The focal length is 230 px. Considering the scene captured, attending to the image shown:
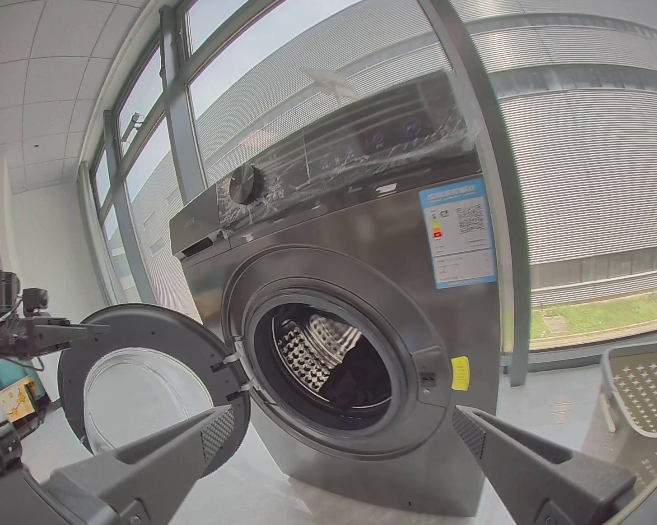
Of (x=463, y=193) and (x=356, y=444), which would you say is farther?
(x=356, y=444)

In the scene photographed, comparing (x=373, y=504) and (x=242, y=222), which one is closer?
(x=242, y=222)

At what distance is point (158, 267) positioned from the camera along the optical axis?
74.77 inches

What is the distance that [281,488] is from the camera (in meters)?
0.532

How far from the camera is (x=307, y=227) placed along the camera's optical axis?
310mm

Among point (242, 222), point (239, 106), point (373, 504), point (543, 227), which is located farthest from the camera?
point (239, 106)

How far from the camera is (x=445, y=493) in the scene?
30.5 cm

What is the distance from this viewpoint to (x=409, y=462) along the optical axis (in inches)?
12.95

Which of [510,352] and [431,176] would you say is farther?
[510,352]

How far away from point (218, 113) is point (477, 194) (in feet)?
5.019

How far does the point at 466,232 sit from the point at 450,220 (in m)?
0.021

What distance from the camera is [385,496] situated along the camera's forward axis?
0.387 m

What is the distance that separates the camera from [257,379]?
1.552 ft

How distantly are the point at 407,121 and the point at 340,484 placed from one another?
2.506 ft

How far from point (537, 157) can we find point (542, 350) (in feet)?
2.437

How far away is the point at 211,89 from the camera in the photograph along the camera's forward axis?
1.217 m

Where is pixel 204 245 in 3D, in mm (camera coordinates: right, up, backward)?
(-236, 37, -422)

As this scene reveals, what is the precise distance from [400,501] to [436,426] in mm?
317

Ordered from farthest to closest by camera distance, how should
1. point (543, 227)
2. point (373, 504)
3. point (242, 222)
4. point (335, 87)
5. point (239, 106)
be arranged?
1. point (239, 106)
2. point (335, 87)
3. point (543, 227)
4. point (373, 504)
5. point (242, 222)

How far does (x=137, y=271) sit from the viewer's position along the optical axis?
6.628ft

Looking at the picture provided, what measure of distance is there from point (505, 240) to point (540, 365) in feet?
1.825

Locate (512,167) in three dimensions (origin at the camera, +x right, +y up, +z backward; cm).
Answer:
(52.6, 29.3, -55.4)

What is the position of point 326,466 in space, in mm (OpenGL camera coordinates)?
(-9, -499, -450)
